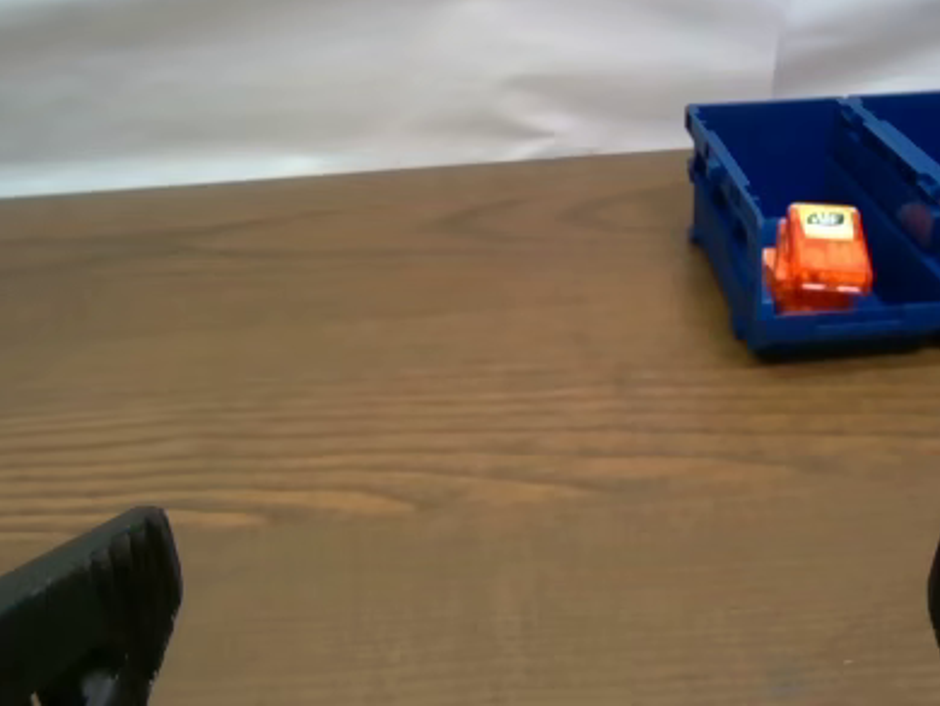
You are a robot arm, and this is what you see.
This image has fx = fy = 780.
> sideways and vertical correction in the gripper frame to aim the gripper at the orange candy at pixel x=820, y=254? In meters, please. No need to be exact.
Move 0.12 meters right and 0.09 meters down.
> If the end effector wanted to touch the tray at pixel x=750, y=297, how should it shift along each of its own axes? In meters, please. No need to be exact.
Shift 0.09 meters right, 0.11 meters down and 0.27 meters forward.
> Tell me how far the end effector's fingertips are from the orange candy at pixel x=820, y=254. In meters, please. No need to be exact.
I'd put it at 0.34 meters.
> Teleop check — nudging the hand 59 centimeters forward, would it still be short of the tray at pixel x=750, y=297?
No
